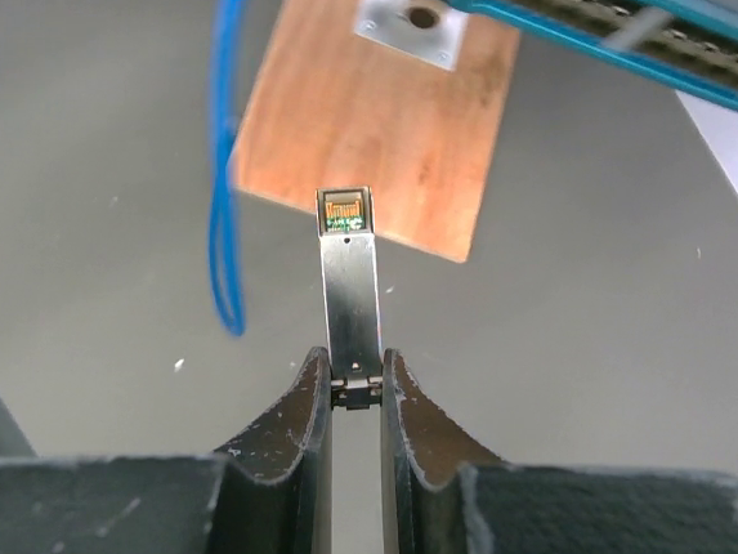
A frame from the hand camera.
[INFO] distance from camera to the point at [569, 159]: 0.504 m
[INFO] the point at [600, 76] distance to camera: 0.525 m
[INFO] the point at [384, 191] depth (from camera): 0.448 m
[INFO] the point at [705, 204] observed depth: 0.534 m
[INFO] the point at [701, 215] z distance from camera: 0.531 m
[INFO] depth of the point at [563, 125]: 0.508 m
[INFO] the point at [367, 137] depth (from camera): 0.452 m
